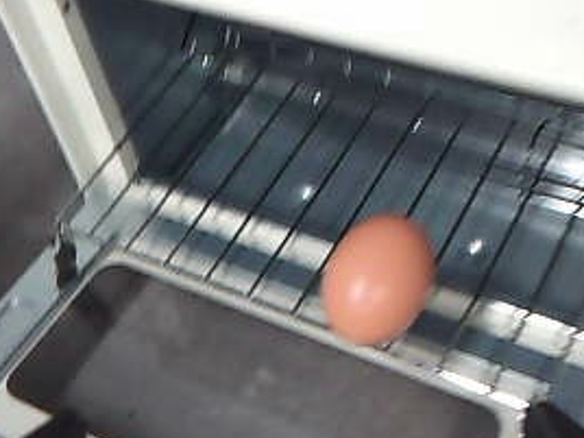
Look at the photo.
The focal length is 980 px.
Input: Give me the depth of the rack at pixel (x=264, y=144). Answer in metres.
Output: Its depth is about 0.581 metres.
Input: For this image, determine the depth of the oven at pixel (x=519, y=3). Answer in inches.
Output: It's about 13.5 inches away.
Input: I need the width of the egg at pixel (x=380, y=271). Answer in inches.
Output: Best guess: 1.8 inches.
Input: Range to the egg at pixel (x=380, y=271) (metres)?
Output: Around 0.412 metres.
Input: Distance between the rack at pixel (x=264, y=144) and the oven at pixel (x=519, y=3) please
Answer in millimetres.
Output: Close to 259 millimetres.
